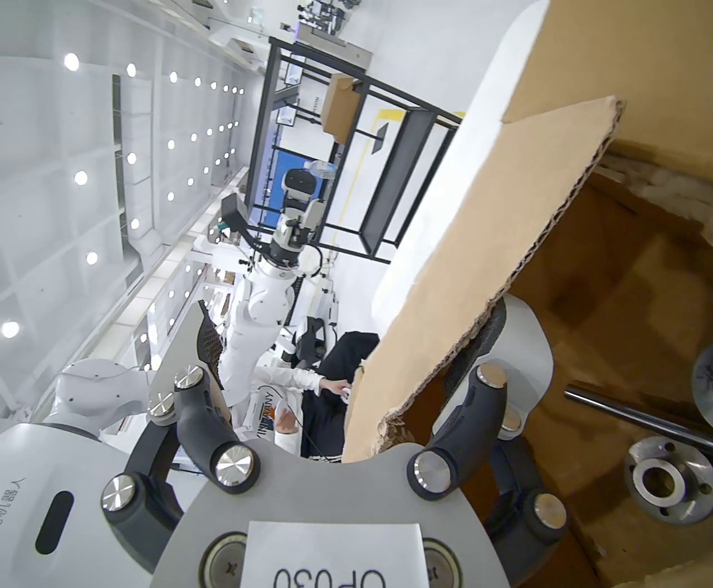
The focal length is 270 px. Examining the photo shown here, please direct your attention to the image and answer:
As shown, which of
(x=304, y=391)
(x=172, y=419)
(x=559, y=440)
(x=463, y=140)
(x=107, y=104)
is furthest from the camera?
(x=107, y=104)

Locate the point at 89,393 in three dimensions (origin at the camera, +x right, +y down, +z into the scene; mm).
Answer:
(-433, 188, 438)

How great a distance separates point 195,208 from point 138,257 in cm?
167.4

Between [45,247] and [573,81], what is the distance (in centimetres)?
469.2

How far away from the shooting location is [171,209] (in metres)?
5.267

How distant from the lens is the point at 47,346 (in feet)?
10.363

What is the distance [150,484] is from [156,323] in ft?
17.918

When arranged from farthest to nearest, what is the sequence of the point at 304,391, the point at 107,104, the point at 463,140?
the point at 107,104 > the point at 304,391 > the point at 463,140

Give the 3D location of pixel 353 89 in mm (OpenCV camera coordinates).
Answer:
(53, -867, 1144)

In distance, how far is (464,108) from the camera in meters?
1.519

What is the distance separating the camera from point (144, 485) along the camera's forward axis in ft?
0.208

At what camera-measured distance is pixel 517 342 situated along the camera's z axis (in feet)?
0.268

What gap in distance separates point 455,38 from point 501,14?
478 mm

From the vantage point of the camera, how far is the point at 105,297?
4.082 meters

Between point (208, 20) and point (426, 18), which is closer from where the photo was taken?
point (426, 18)

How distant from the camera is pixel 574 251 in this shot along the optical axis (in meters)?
0.225

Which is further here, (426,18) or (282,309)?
(426,18)

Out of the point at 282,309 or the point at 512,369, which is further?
the point at 282,309

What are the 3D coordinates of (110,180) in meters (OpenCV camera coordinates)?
(-3.430, -1.552, 3.801)

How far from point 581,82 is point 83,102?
5.000 metres

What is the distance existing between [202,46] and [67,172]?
3.494 metres

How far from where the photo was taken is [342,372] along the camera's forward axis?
1.213 meters

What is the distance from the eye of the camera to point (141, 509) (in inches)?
2.30
